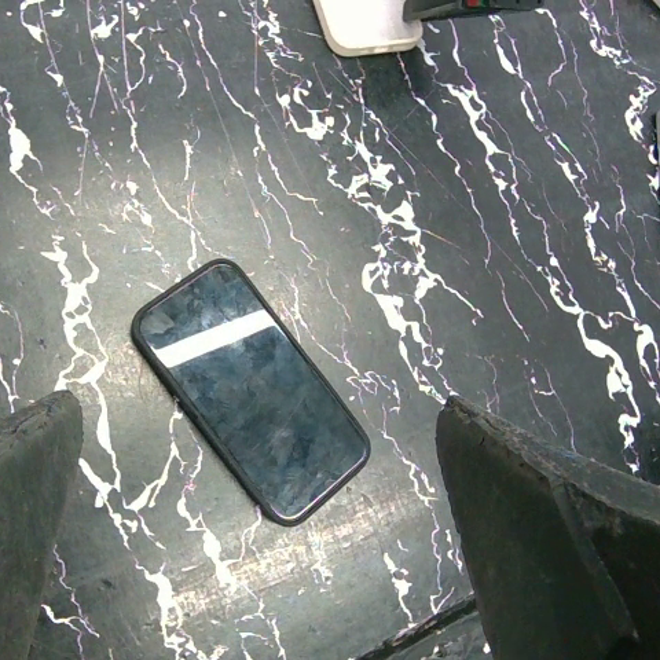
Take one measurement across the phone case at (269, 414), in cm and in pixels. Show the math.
Real size ~ 15.2 cm
Edge pixels: (171, 286), (332, 495)
Size in pixels = sqrt((332 - 171)**2 + (495 - 286)**2) = 264 px
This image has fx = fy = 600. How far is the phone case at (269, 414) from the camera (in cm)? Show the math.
Distance from the camera = focal length * real size / size in pixels = 600 * 15.2 / 264 = 34.5 cm
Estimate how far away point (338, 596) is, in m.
0.341
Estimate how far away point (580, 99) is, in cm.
47.8
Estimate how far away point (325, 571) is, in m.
0.342
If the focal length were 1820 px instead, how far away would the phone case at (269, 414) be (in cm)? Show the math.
Distance from the camera = focal length * real size / size in pixels = 1820 * 15.2 / 264 = 104.8 cm
